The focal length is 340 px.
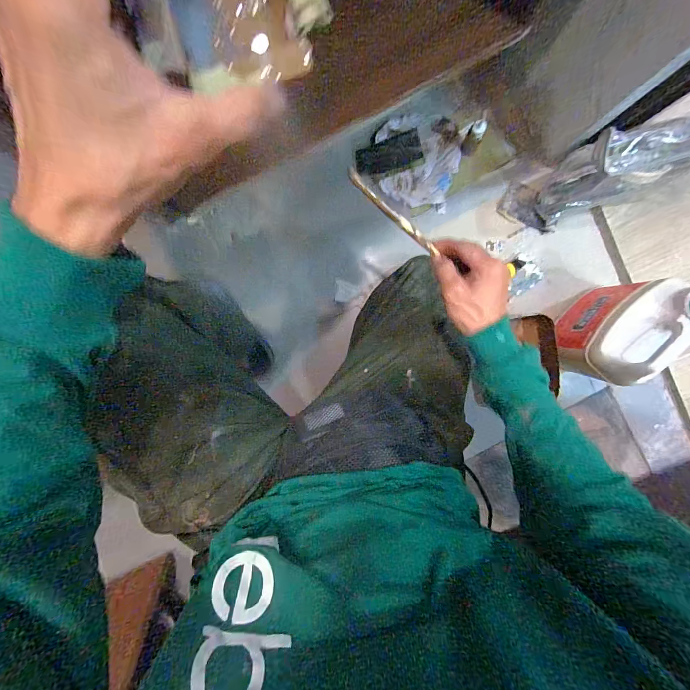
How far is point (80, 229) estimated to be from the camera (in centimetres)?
15.8

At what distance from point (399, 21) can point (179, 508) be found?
0.79m

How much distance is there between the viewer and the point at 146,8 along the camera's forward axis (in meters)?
0.16

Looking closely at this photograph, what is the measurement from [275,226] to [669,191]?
0.73m

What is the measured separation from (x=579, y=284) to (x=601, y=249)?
74mm

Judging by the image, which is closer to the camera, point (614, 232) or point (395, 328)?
point (395, 328)

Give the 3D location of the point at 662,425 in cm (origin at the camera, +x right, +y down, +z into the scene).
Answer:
(64.1, 16.2, 69.2)

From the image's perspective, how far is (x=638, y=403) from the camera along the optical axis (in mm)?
695

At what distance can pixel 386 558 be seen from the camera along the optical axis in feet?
1.08

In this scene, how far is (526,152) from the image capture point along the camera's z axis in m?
0.64

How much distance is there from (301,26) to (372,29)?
56.8cm

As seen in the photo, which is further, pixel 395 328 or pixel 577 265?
pixel 577 265

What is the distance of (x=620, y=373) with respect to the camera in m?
0.51

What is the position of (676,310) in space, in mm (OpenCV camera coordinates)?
(476, -49, 492)

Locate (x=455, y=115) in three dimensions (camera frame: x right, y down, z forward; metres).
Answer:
(0.211, -0.439, 0.654)

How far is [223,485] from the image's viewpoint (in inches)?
14.90

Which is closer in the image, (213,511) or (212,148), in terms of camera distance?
(212,148)

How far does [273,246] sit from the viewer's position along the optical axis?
72.4 centimetres

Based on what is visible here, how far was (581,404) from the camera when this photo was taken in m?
0.72

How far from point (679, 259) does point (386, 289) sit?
0.56 metres

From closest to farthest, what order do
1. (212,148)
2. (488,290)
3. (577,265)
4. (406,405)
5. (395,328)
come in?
(212,148) → (488,290) → (406,405) → (395,328) → (577,265)

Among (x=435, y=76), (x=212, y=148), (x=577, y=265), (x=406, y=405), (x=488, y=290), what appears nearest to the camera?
(x=212, y=148)

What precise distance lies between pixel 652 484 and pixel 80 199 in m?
1.01
